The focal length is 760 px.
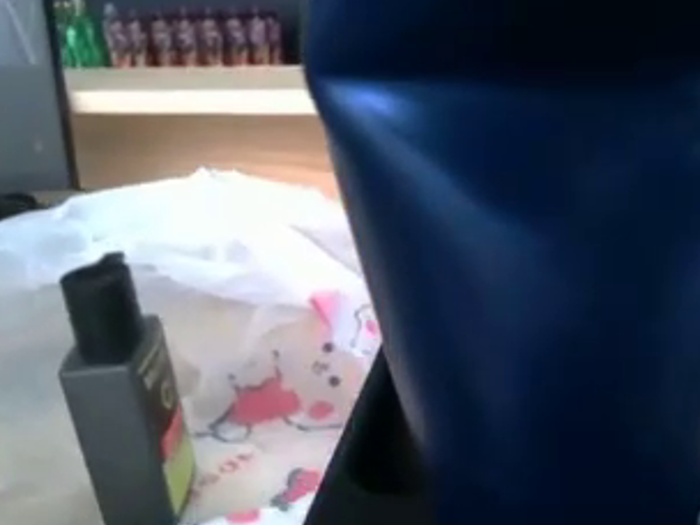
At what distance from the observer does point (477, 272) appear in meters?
0.05

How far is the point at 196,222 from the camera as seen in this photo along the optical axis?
1.612ft

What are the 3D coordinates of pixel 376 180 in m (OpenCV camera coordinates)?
(0.002, -0.005, 0.050)

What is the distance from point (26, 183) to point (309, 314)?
1.046ft

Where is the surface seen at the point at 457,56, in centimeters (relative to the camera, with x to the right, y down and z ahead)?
(0.7, -1.2, 4.5)

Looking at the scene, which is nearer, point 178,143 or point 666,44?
point 666,44

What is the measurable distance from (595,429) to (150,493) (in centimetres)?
36.9

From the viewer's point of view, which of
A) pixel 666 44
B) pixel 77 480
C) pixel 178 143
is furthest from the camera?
pixel 178 143

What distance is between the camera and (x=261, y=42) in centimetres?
197.1

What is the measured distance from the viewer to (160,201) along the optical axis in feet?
1.61

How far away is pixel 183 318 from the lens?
511 millimetres

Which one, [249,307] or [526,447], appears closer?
[526,447]

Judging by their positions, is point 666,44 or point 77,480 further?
point 77,480

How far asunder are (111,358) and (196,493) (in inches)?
3.98

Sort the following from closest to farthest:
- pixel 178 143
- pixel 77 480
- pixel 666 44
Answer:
pixel 666 44, pixel 77 480, pixel 178 143

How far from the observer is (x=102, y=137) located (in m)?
0.75

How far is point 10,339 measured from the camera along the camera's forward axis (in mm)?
456

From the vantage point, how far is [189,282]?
501mm

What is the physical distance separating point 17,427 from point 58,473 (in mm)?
35

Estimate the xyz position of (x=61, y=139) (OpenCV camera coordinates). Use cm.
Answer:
(-23.1, -10.1, 67.0)

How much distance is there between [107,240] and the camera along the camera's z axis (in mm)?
474

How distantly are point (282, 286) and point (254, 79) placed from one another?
0.23 m
